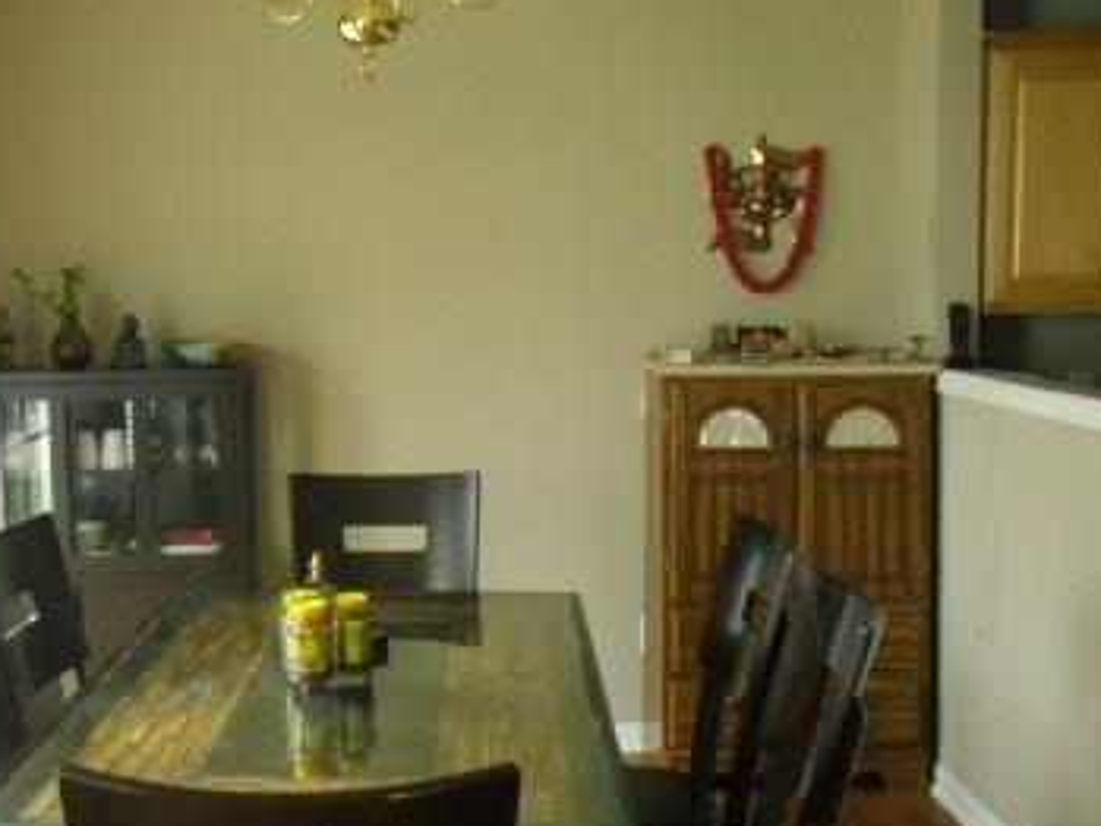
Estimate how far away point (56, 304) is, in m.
4.440
